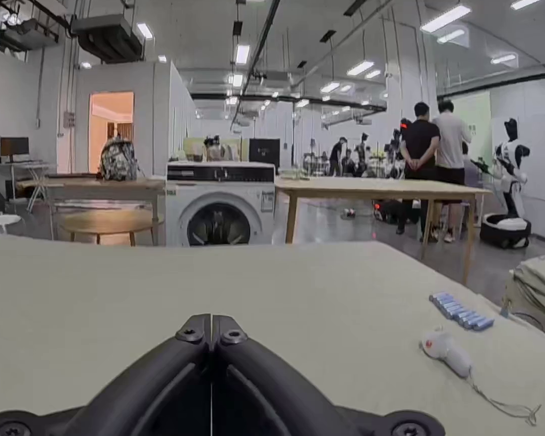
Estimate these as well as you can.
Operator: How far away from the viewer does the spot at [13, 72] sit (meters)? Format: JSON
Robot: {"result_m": 3.63}
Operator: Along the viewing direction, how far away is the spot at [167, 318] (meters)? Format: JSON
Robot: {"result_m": 0.55}
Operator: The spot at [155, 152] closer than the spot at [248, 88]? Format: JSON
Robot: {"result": true}
